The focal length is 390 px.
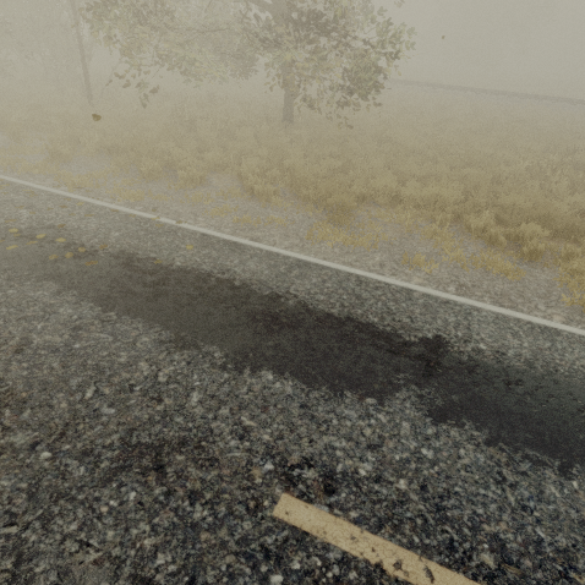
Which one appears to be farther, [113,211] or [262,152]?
[262,152]

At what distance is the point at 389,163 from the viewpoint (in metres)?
11.4

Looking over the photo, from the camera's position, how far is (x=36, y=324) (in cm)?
449

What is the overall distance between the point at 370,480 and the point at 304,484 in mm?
513

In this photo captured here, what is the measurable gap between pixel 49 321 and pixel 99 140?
863cm

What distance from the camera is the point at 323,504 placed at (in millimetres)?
2921

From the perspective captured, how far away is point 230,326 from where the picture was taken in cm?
459

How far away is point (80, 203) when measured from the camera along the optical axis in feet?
24.6

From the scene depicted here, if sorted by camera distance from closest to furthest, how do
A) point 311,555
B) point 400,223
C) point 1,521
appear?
1. point 311,555
2. point 1,521
3. point 400,223

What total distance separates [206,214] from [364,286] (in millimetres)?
3836

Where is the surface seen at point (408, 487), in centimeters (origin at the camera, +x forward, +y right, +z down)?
(303, 90, 149)

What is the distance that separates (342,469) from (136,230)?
17.0 ft

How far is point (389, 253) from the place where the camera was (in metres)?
6.75

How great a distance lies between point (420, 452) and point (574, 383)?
2099mm

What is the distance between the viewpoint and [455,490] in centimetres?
302

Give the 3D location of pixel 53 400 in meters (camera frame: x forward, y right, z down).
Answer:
(3.65, -2.07, 0.93)

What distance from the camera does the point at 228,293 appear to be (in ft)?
17.0

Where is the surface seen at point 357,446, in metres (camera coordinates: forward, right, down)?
(3.32, 0.56, 1.28)

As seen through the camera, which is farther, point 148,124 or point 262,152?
point 148,124

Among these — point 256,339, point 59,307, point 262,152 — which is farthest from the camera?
point 262,152

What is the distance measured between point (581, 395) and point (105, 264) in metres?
5.99

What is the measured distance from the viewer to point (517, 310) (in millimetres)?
5393

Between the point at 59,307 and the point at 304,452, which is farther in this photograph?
the point at 59,307
